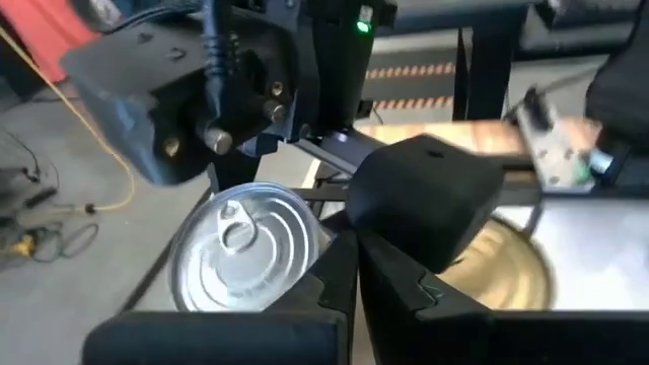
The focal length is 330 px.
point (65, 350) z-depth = 1.31m
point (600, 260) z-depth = 0.34m
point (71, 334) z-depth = 1.37m
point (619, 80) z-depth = 0.32m
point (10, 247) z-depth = 1.91m
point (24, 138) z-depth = 3.03m
